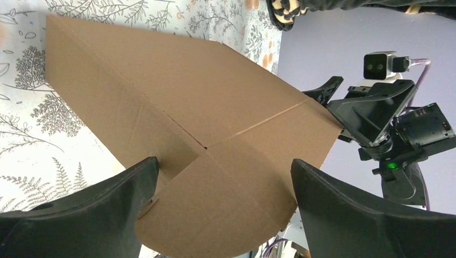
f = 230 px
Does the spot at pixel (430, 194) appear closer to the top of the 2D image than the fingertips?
no
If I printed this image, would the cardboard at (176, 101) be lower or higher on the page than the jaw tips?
higher
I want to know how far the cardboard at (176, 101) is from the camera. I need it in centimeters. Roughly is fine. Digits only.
16
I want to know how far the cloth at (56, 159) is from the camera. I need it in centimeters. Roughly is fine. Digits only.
24
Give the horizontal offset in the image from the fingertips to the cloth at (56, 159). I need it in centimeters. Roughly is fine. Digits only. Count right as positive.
-18
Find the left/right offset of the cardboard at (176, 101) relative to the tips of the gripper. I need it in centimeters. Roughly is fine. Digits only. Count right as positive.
-3
